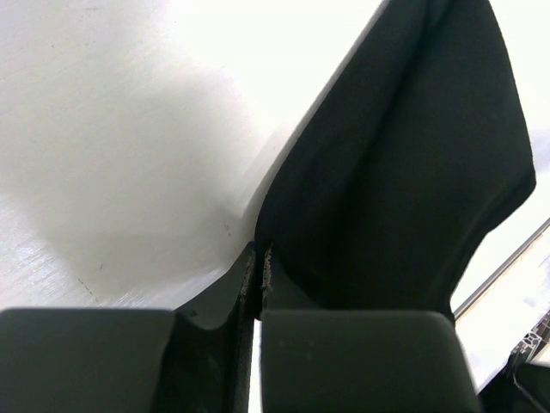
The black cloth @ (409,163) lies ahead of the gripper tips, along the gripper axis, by 4 cm.
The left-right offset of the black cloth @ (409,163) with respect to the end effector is 7 cm to the right.
